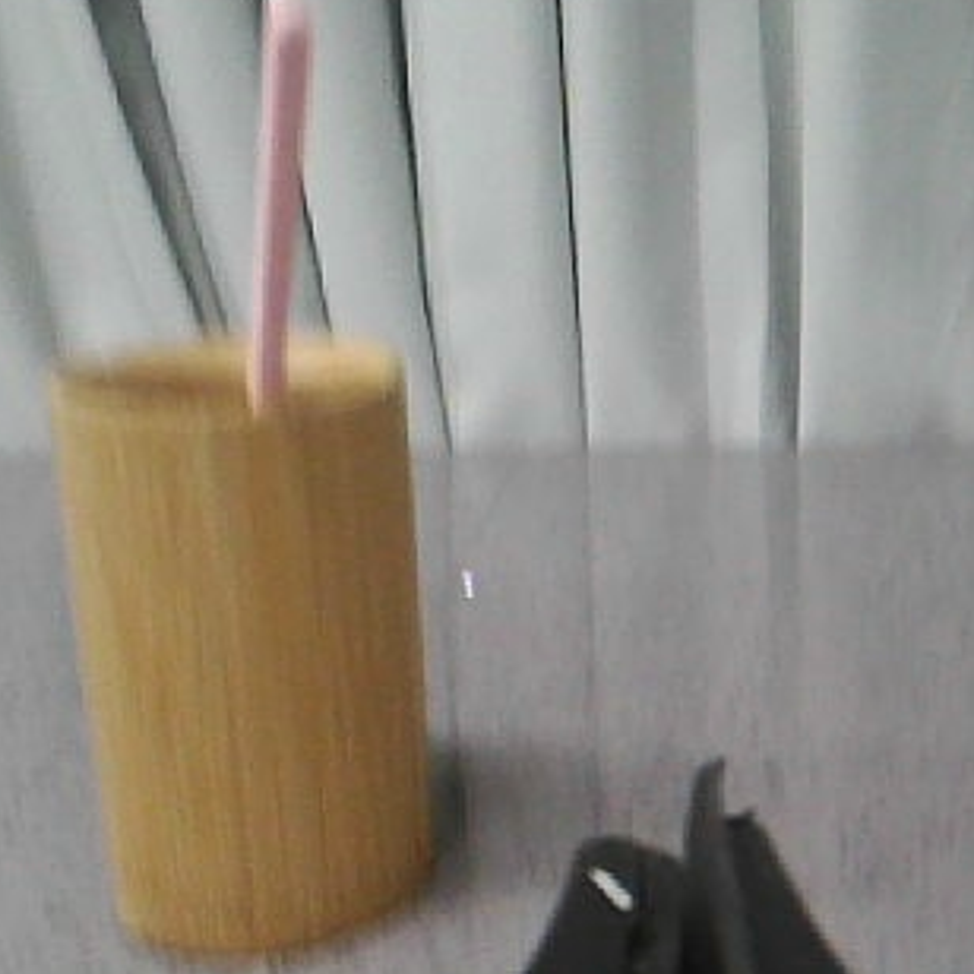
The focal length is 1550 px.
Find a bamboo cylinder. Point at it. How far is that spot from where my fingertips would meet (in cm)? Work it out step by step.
Where the fingertips would meet: pixel (687, 950), depth ≈ 11.7 cm
Bamboo cylinder: pixel (238, 545), depth ≈ 33.8 cm
Ahead = object depth - fingertip depth = 33.8 - 11.7 = 22.1 cm
Right of the fingertips ≈ -9.2 cm
Down from the fingertips ≈ -2.7 cm
Total distance = sqrt(ahead^2 + right^2 + down^2) = sqrt(22.1^2 + (-9.2)^2 + (-2.7)^2) = 24.1 cm
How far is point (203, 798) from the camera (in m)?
0.355
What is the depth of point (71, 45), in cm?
72.9
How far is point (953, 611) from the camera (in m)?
0.567
